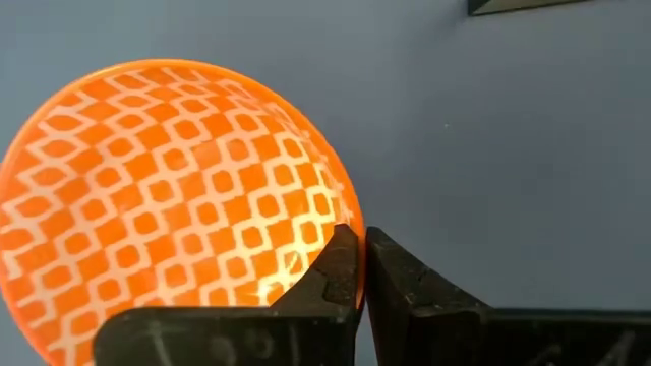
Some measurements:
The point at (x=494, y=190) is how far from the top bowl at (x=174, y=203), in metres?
It's about 0.160 m.
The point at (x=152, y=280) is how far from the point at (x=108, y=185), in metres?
It's about 0.043 m.
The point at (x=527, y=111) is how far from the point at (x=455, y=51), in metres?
It's about 0.050 m.
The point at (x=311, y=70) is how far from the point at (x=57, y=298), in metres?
It's about 0.155 m.
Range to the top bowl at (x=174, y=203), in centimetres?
Close to 14.1 cm.
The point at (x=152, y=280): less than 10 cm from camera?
nope
